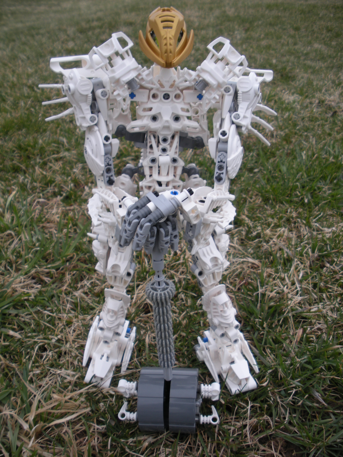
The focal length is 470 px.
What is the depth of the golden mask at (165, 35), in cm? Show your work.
Endpoints: (166, 7), (166, 67)
Physical size ≈ 4.0 cm
Size in pixels = 67 - 7 = 60 px
Depth = focal length * physical size / size in pixels = 470 * 4.0 / 60 = 31.3 cm
